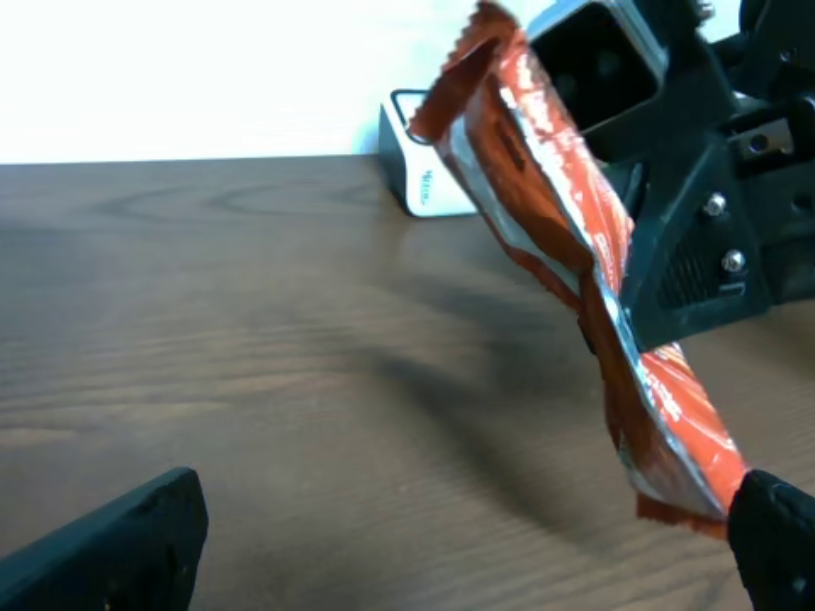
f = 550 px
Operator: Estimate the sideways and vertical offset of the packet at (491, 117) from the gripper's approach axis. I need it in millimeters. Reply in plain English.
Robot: The in-plane displacement from the gripper axis to the packet at (491, 117) amounts to 8 mm to the right and 53 mm up.
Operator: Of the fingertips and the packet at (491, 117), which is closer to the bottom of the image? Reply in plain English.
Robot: The fingertips are closer to the bottom edge than the packet at (491, 117).
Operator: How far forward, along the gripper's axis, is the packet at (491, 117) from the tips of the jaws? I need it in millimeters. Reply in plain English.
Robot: The axial distance from the jaws to the packet at (491, 117) is 86 mm.
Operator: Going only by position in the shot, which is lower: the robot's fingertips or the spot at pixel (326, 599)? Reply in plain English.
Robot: In the shot, the spot at pixel (326, 599) appears lower than the robot's fingertips.
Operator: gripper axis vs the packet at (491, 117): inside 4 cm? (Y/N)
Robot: N
